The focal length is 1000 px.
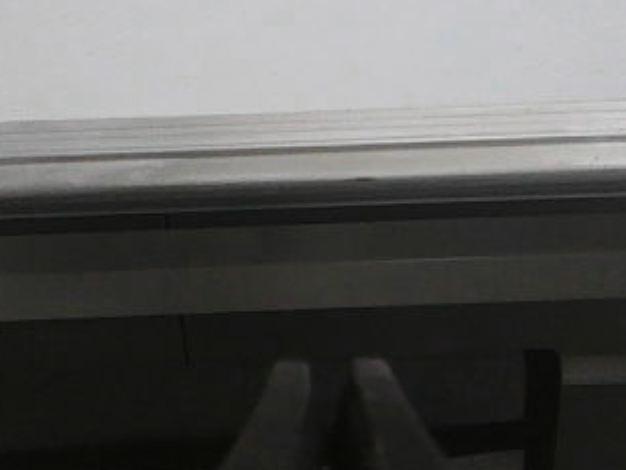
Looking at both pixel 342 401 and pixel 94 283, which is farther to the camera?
pixel 94 283

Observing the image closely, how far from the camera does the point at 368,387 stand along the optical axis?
107mm

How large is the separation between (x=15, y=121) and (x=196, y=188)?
0.048 m

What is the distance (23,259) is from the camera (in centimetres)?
25.6

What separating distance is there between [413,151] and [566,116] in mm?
38

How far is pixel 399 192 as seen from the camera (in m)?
0.236

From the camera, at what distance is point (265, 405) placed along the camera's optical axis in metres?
0.101

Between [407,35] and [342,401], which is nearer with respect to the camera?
[342,401]

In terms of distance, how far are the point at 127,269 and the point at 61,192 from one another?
34 mm

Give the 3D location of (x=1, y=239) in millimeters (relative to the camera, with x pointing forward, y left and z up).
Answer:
(248, 76, -1)

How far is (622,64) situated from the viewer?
0.792 ft

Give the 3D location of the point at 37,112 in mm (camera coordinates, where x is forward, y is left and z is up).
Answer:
(243, 67, 30)

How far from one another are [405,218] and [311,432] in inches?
5.98

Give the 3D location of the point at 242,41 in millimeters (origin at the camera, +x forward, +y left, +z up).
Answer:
(244, 17, 48)

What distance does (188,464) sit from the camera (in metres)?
0.364

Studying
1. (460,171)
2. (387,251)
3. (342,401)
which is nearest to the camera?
(342,401)

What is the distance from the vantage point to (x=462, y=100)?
0.242 m

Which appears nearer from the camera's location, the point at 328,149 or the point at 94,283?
the point at 328,149

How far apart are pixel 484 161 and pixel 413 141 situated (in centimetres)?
1.7

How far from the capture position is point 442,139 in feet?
0.778

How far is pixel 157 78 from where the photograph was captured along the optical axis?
0.799 ft

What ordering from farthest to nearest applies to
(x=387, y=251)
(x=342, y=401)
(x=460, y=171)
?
(x=387, y=251), (x=460, y=171), (x=342, y=401)

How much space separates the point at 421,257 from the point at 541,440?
0.135m
